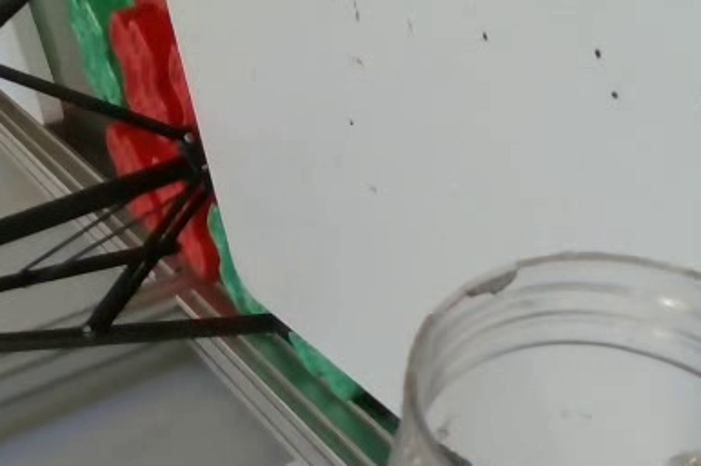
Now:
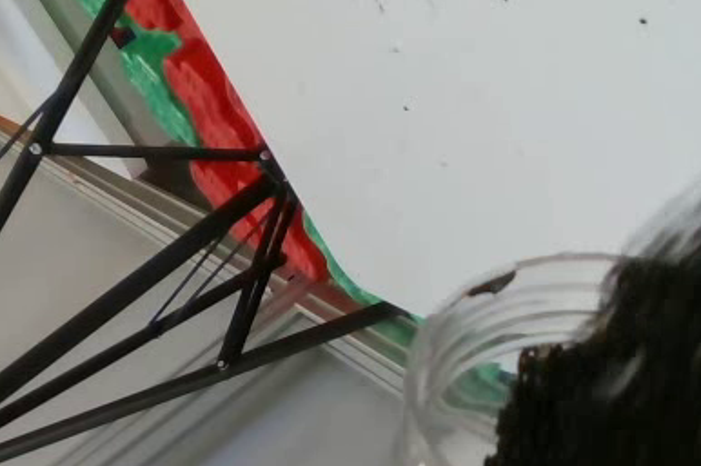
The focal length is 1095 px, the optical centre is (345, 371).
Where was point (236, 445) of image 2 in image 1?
[76, 418]
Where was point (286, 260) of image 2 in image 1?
[178, 250]
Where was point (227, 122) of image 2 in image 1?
[160, 94]
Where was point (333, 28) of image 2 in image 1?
[301, 22]
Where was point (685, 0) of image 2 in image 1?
[663, 86]
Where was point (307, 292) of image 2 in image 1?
[191, 288]
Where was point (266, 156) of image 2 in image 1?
[190, 139]
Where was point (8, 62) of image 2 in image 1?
out of view
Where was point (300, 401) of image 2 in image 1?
[154, 392]
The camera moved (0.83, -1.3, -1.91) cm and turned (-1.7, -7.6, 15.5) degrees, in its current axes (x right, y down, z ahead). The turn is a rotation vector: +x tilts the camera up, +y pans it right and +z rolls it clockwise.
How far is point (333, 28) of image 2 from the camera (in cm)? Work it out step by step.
Same point in image 1: (301, 22)
Lens distortion: small
With the camera's turn undone = (301, 22) rotated by (1.7, 7.6, -15.5) degrees = (348, -8)
Parallax in y = -8 − 28 = -36 px
Pixels from centre = -8 − 371 = -379 px
Depth = (focal length × move down − pixels from centre × move ahead) ÷ parallax = (1095 × (-1.3) − (-379) × (-1.91)) ÷ (-36) = (-1423.5 − 723.89) ÷ (-36) = -2147.39 ÷ (-36) = 59.6 cm
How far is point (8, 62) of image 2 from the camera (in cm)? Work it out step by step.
Same point in image 1: out of view, so can't triangulate
Depth by eye ≈ 156.7 cm
